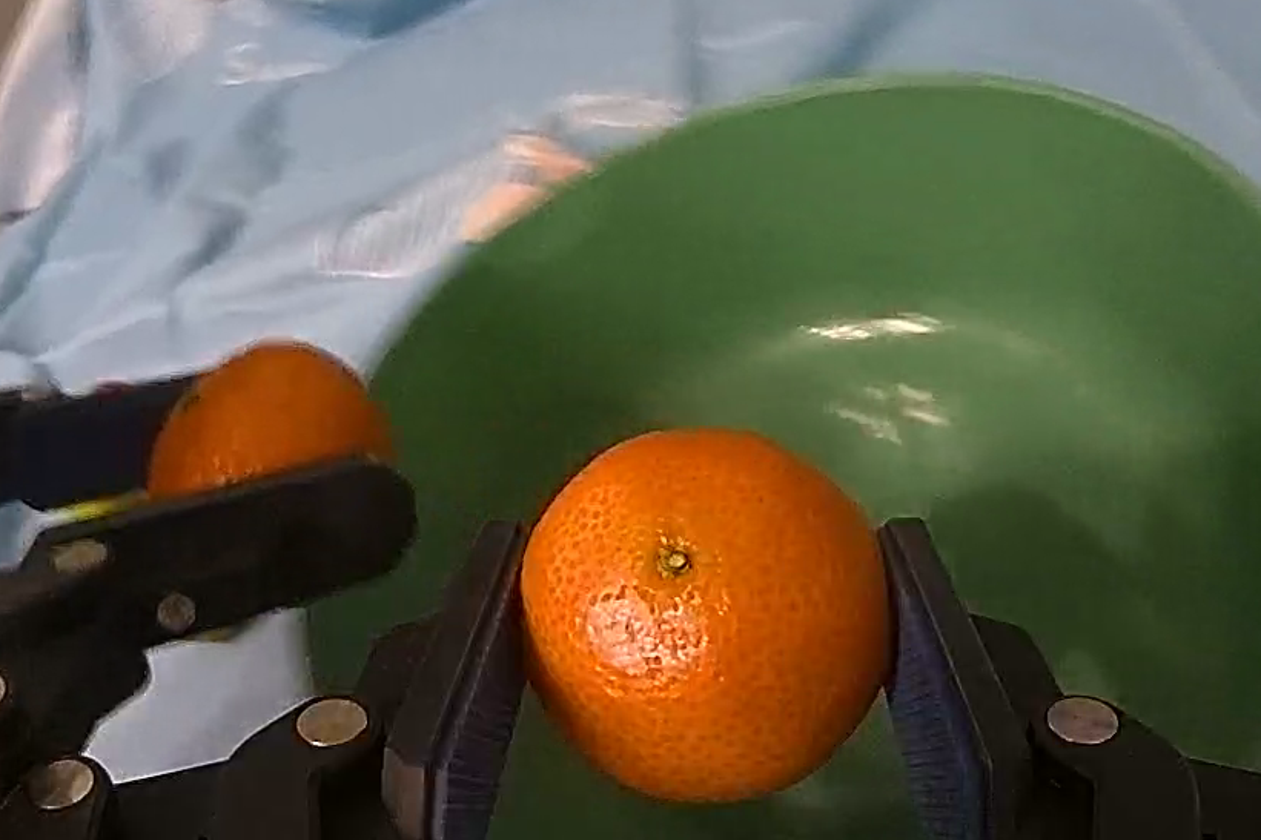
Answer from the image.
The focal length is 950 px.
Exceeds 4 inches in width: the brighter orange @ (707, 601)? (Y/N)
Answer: N
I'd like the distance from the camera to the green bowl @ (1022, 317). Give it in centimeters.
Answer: Maybe 24.2 centimeters.
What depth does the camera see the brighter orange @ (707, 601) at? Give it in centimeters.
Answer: The brighter orange @ (707, 601) sits about 9.3 centimeters away.
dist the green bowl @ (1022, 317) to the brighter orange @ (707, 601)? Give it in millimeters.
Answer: 173 millimeters
